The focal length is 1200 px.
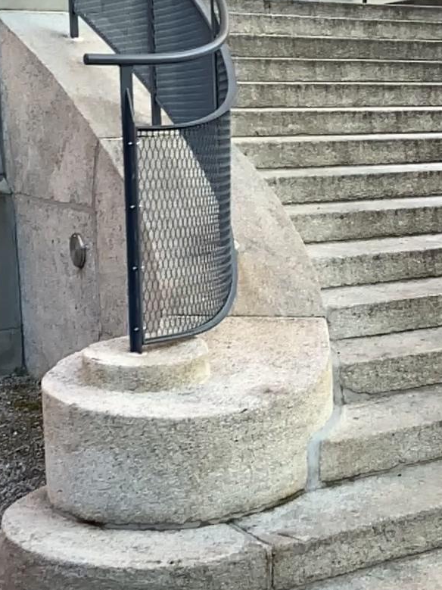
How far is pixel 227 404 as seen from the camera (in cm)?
353

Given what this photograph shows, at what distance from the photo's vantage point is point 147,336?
3952 millimetres

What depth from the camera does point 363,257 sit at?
4934 millimetres

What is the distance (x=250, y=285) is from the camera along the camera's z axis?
4.38 m

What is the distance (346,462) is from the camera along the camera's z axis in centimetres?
382

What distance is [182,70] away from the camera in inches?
150

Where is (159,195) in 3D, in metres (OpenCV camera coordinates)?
(-0.19, -0.31, 3.79)

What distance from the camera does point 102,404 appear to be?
3447 millimetres

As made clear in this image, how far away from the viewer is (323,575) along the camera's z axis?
11.1ft

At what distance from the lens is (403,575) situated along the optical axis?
3.39 meters
